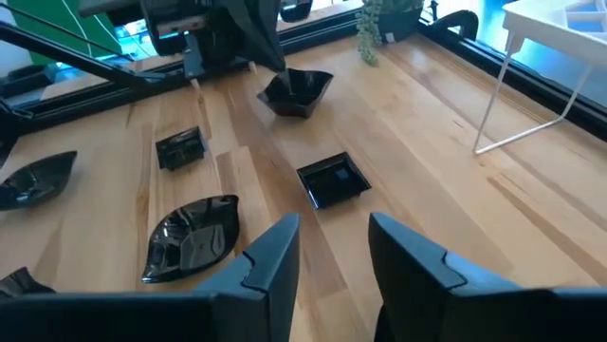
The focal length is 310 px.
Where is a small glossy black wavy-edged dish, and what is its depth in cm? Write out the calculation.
Position in the image: (194, 236)
Edge pixels: (148, 254), (238, 221)
Apparent span = √((238 - 148)² + (254 - 221)²) = 96 px
Actual span ≈ 9.3 cm
Distance = focal length · actual span / apparent span = 310 · 9.3 / 96 = 30.0 cm
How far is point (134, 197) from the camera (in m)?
0.379
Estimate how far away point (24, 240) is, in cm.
35.6
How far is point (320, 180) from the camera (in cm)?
34.2
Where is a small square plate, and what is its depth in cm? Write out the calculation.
Position in the image: (334, 180)
Edge pixels: (307, 190), (359, 170)
Apparent span = √((359 - 307)² + (190 - 170)²) = 56 px
Actual span ≈ 6.2 cm
Distance = focal length · actual span / apparent span = 310 · 6.2 / 56 = 34.3 cm
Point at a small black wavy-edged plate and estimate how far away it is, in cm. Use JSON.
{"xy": [291, 101], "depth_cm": 45.6}
